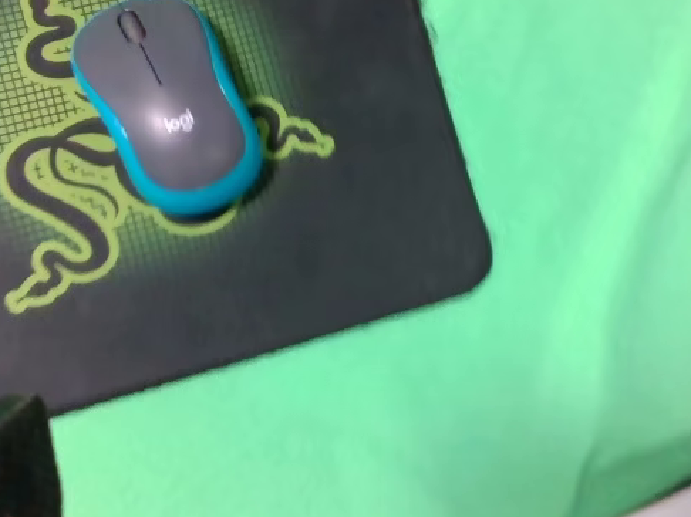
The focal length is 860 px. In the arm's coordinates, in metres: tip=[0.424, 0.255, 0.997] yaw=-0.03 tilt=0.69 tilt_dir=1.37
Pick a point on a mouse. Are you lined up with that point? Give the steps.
Mouse: pixel (148, 61)
Where the gripper would land if lowered vertically: (303, 465)
Offset right in the image ≈ -0.065 m
Offset up in the image ≈ 0.149 m
Image right, in the arm's axes = (cos(yaw), sin(yaw)) = (cos(-0.03), sin(-0.03)) = (1.000, -0.030)
Image up, in the arm's axes = (-sin(yaw), cos(yaw)) = (0.030, 1.000)
Move = offset right × image right + offset up × image up = -0.065 × (1.000, -0.030) + 0.149 × (0.030, 1.000) = (-0.061, 0.151) m
New position = tip + move = (0.424, 0.255) + (-0.061, 0.151) = (0.363, 0.406) m
Distance to move = √((-0.061)² + 0.151²) = 0.163 m
Lined up (within 0.02 m)? 0.163 ≥ 0.02, so no
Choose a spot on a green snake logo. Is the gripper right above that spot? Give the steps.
Green snake logo: pixel (63, 175)
Where the gripper would land if lowered vertically: (303, 465)
Offset right in the image ≈ -0.099 m
Offset up in the image ≈ 0.115 m
Image right, in the arm's axes = (cos(yaw), sin(yaw)) = (cos(-0.03), sin(-0.03)) = (1.000, -0.030)
Image up, in the arm's axes = (-sin(yaw), cos(yaw)) = (0.030, 1.000)
Move = offset right × image right + offset up × image up = -0.099 × (1.000, -0.030) + 0.115 × (0.030, 1.000) = (-0.096, 0.118) m
New position = tip + move = (0.424, 0.255) + (-0.096, 0.118) = (0.328, 0.373) m
Distance to move = √((-0.096)² + 0.118²) = 0.152 m
Lined up (within 0.02 m)? 0.152 ≥ 0.02, so no
